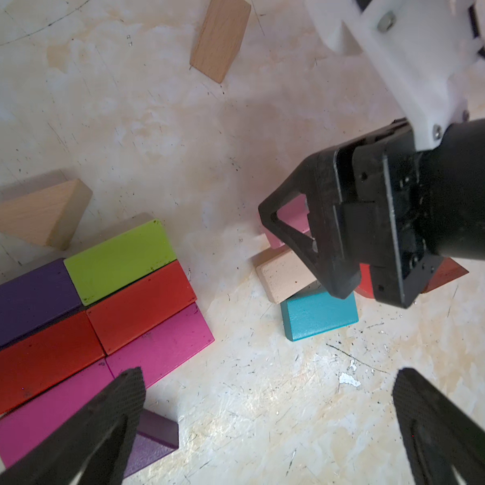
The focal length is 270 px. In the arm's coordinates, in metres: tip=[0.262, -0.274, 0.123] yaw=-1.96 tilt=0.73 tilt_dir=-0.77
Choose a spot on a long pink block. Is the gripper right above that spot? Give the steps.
Long pink block: pixel (18, 431)
Going straight down, the gripper lands at: (217, 336)
Error right in the picture ≈ -0.107 m
Error up in the picture ≈ -0.040 m
Picture right, in the arm's axes = (cos(yaw), sin(yaw)) = (cos(-1.96), sin(-1.96)) = (-0.379, -0.925)
Picture up, in the arm's axes = (-sin(yaw), cos(yaw)) = (0.925, -0.379)
Move = error right · picture right + error up · picture up = -0.107 · (-0.379, -0.925) + (-0.040) · (0.925, -0.379) = (0.004, 0.114) m
Target = tip + move = (0.262, -0.274) + (0.004, 0.114) = (0.266, -0.160) m
Distance to move = √(0.004² + 0.114²) = 0.114 m
Lined up (within 0.02 m)? 0.114 ≥ 0.02, so no
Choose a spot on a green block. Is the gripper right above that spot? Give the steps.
Green block: pixel (121, 260)
Going straight down, the gripper lands at: (217, 336)
Error right in the picture ≈ -0.064 m
Error up in the picture ≈ 0.049 m
Picture right, in the arm's axes = (cos(yaw), sin(yaw)) = (cos(-1.96), sin(-1.96)) = (-0.379, -0.925)
Picture up, in the arm's axes = (-sin(yaw), cos(yaw)) = (0.925, -0.379)
Move = error right · picture right + error up · picture up = -0.064 · (-0.379, -0.925) + 0.049 · (0.925, -0.379) = (0.070, 0.041) m
Target = tip + move = (0.262, -0.274) + (0.070, 0.041) = (0.332, -0.233) m
Distance to move = √(0.070² + 0.041²) = 0.081 m
Lined up (within 0.02 m)? 0.081 ≥ 0.02, so no
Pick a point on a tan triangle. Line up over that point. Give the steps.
Tan triangle: pixel (40, 218)
Going straight down, the gripper lands at: (217, 336)
Error right in the picture ≈ -0.104 m
Error up in the picture ≈ 0.067 m
Picture right, in the arm's axes = (cos(yaw), sin(yaw)) = (cos(-1.96), sin(-1.96)) = (-0.379, -0.925)
Picture up, in the arm's axes = (-sin(yaw), cos(yaw)) = (0.925, -0.379)
Move = error right · picture right + error up · picture up = -0.104 · (-0.379, -0.925) + 0.067 · (0.925, -0.379) = (0.101, 0.071) m
Target = tip + move = (0.262, -0.274) + (0.101, 0.071) = (0.363, -0.203) m
Distance to move = √(0.101² + 0.071²) = 0.123 m
Lined up before moving (within 0.02 m)? 0.123 ≥ 0.02, so no
